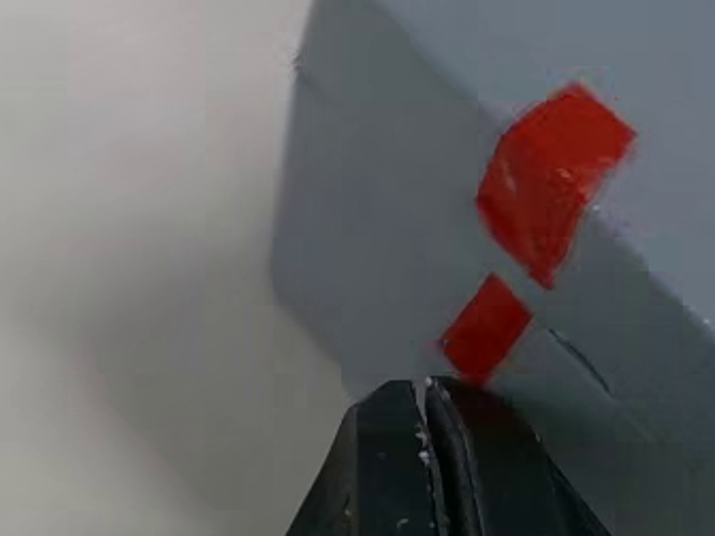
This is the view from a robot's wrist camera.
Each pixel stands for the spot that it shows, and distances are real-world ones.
[request] How far apart, point to point, are the spot at (22, 325) and the spot at (321, 287)? Reply in plain English.
[reply] Measured in 3D, the distance from the spot at (22, 325) to the spot at (321, 287) is 50 millimeters.
[request] How far apart, point to point, are the spot at (588, 342) and the spot at (673, 246)? Reply in plain English.
[reply] Measured in 3D, the distance from the spot at (588, 342) to the spot at (673, 246) is 12 millimeters.
[request] How far apart, point to point, are the spot at (393, 370) and the spot at (491, 513)? Reply in plain English.
[reply] Measured in 3D, the distance from the spot at (393, 370) to the spot at (491, 513) is 39 millimeters.
[request] Are the camera and the spot at (321, 287) more than 180 millimeters apart?
[reply] No
[request] Hey, which is nearer the camera, the spot at (588, 342) or the spot at (22, 325)? Reply in plain English.
[reply] Depth-wise, of the spot at (588, 342) and the spot at (22, 325), the nearer is the spot at (588, 342).
[request] Which lies at a shorter distance from the camera: the spot at (393, 370) or the spot at (673, 246)? Reply in plain English.
[reply] Comparing how far the spot at (393, 370) and the spot at (673, 246) are from the camera, the nearer is the spot at (673, 246).
[request] please estimate depth for the spot at (374, 513)
Reply in plain English.
[reply] The spot at (374, 513) lies at roughly 66 millimeters from the camera.
